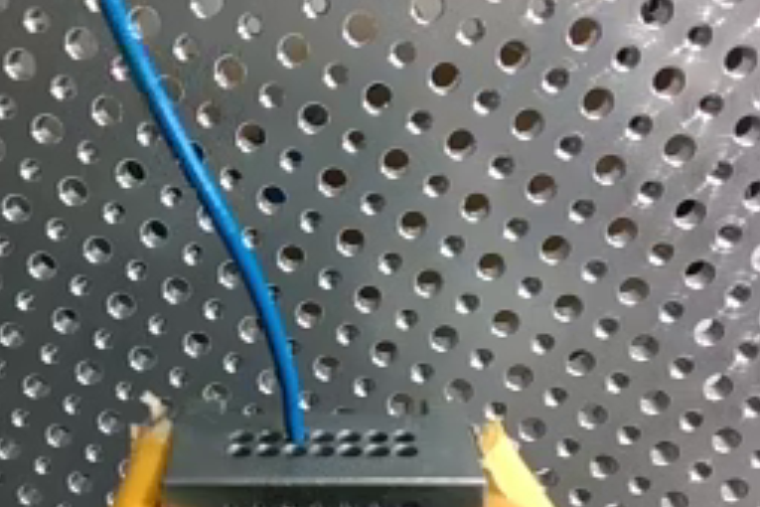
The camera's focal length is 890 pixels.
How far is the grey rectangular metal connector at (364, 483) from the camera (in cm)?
11.2
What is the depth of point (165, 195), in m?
0.283
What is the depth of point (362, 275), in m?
0.288
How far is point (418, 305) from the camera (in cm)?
29.0
